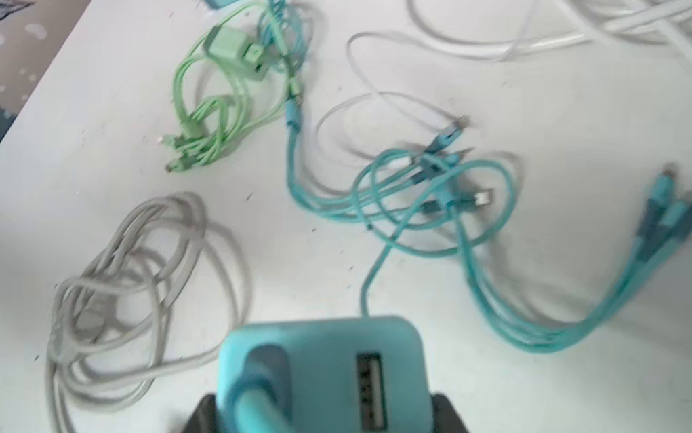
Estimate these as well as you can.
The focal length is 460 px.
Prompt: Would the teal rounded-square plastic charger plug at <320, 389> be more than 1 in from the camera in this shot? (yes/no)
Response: yes

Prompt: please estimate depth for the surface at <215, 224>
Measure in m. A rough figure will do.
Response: approximately 0.36 m

